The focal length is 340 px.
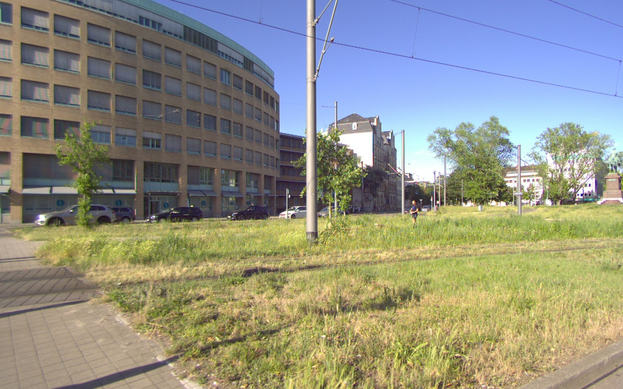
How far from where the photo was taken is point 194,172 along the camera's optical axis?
1831 inches

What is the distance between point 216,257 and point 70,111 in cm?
3726

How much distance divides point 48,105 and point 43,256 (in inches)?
1390

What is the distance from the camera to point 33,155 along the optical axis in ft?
115

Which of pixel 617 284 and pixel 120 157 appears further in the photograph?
pixel 120 157

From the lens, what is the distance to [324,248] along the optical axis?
10273 millimetres

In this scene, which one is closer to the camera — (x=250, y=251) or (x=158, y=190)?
(x=250, y=251)

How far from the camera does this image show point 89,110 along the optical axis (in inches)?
1467

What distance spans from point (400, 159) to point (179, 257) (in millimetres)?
40581

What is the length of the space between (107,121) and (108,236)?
3331 cm

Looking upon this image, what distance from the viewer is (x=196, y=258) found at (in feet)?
28.2

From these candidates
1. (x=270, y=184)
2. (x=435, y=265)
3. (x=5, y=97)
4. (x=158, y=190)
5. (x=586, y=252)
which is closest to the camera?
(x=435, y=265)

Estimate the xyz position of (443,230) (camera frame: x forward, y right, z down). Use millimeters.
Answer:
(13521, 5225, 1376)

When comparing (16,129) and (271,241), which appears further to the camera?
(16,129)

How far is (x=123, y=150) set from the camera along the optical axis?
39.3 metres

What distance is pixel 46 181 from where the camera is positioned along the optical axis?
35523 mm

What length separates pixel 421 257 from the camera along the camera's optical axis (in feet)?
28.5

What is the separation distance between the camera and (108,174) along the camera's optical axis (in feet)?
127

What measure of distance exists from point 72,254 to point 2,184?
34.9m

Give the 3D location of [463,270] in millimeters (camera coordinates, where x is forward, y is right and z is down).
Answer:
(6751, 3005, 1436)

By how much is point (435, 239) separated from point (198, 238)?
8651 mm

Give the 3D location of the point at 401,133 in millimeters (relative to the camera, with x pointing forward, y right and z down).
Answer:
(45702, 11966, -7734)

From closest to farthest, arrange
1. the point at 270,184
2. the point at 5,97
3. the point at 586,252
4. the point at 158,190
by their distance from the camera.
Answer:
1. the point at 586,252
2. the point at 5,97
3. the point at 158,190
4. the point at 270,184
